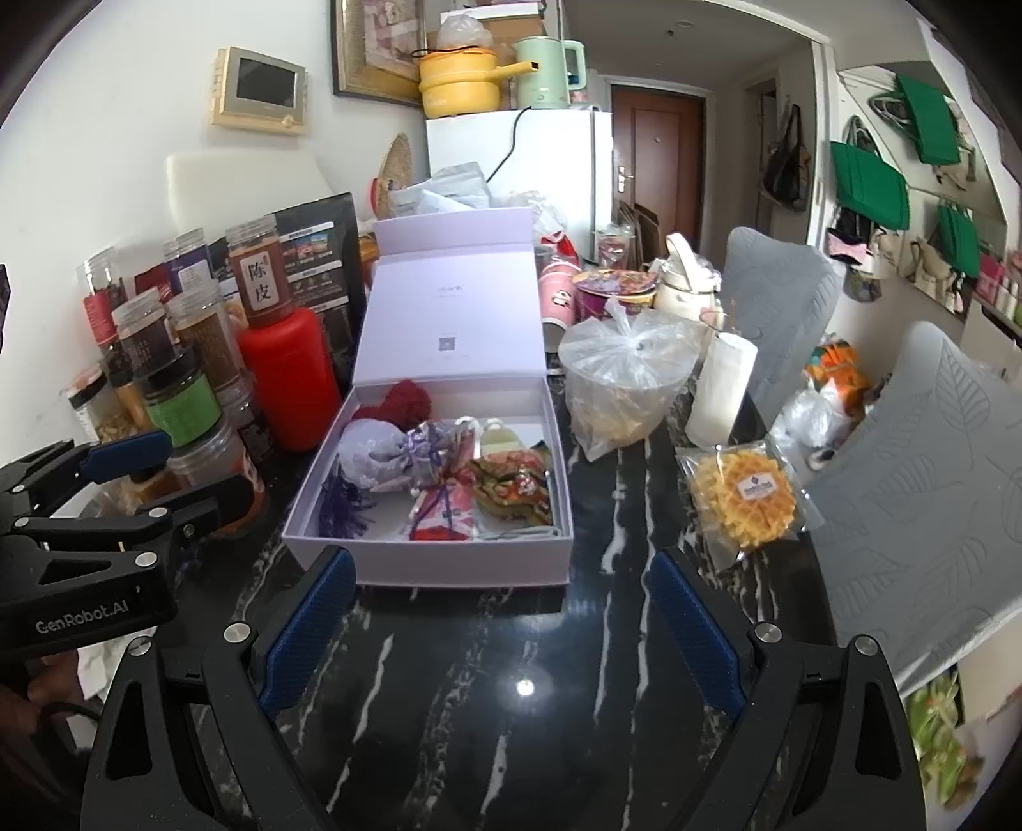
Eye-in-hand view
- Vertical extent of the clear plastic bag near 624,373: 11.4 cm
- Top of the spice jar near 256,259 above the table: 25.6 cm
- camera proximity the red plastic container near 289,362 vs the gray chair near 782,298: the red plastic container
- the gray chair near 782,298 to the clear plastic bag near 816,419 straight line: 112.9 cm
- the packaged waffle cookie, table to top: 5.9 cm
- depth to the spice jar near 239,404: 34.1 cm
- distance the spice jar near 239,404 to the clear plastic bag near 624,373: 38.9 cm
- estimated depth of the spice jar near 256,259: 31.4 cm
